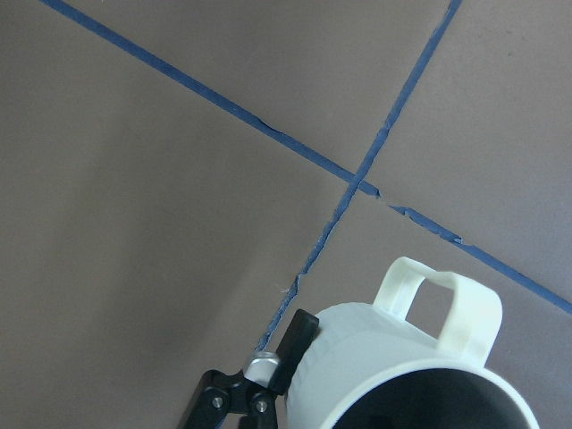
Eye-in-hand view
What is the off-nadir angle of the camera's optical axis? 8°.
